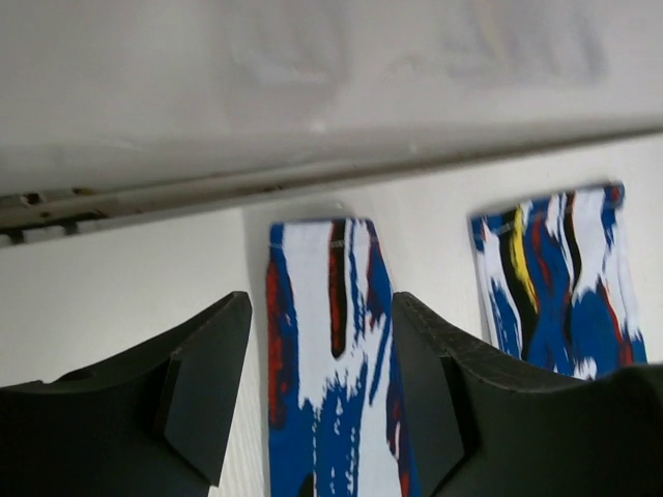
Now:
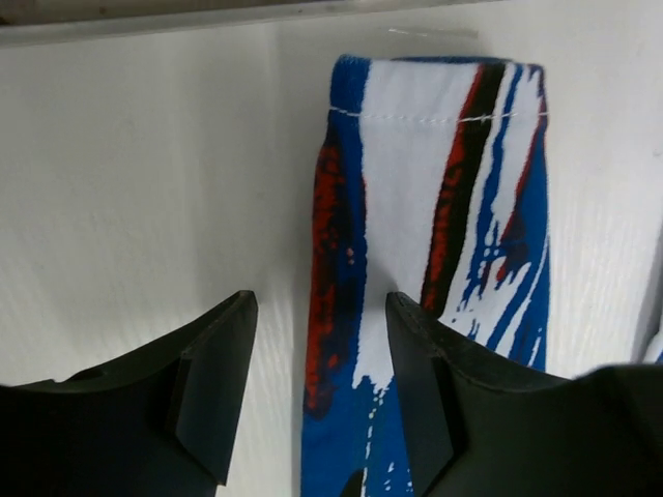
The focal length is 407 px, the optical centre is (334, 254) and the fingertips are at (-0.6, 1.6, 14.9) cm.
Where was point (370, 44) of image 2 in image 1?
[289, 213]
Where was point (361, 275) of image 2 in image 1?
[295, 330]
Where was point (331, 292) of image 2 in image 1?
[279, 341]
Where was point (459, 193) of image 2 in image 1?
[338, 279]
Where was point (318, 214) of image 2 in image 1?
[268, 297]
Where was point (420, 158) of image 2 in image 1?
[317, 265]
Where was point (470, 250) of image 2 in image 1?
[351, 310]
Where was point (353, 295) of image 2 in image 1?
[292, 343]
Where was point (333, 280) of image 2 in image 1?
[279, 334]
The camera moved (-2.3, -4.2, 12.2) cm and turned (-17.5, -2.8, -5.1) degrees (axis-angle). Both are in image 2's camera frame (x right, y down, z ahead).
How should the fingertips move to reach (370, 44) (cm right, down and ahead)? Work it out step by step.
In image 1: (289, 213)
Lens distortion: small
Corrected for the turn = (289, 213) rotated by (17.5, 2.8, 5.1) degrees = (316, 76)
Shift in x = 316 - 370 = -54 px
Pixels from centre = 316 - 334 = -18 px
Depth = (focal length × move right - pixels from centre × move ahead) / shift = (407 × (-2.3) - (-18) × 12.2) / (-54) = (-936.1 - (-219.6)) / (-54) = -716.5 / (-54) = 13.3 cm
Right of the camera = (x - centre x) × depth / focal length = (370 - 334) × 13.3 / 407 = 1.2 cm
Down from the camera = (y - centre y) × depth / focal length = (44 - 254) × 13.3 / 407 = -6.9 cm
Offset = (right, down, depth) - fingertips = (1.2, -6.9, 13.3) - (-0.6, 1.6, 14.9) = (1.8, -8.5, -1.6) cm
Is that point where the fingertips would close? no
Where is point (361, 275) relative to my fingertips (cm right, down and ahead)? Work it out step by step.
In image 1: (295, 330)
Lens distortion: small
Corrected for the turn = (295, 330) rotated by (17.5, 2.8, 5.1) degrees = (314, 202)
Shift in y = 202 - 275 = -73 px
Pixels from centre = 202 - 254 = -52 px
Depth = (focal length × move down - pixels from centre × move ahead) / shift = (407 × (-4.2) - (-52) × 12.2) / (-73) = (-1709.4 - (-634.4)) / (-73) = -1075 / (-73) = 14.7 cm
Right of the camera = (x - centre x) × depth / focal length = (361 - 334) × 14.7 / 407 = 1.0 cm
Down from the camera = (y - centre y) × depth / focal length = (275 - 254) × 14.7 / 407 = 0.8 cm
Offset = (right, down, depth) - fingertips = (1.0, 0.8, 14.7) - (-0.6, 1.6, 14.9) = (1.6, -0.8, -0.2) cm
Is that point where the fingertips would close? maybe
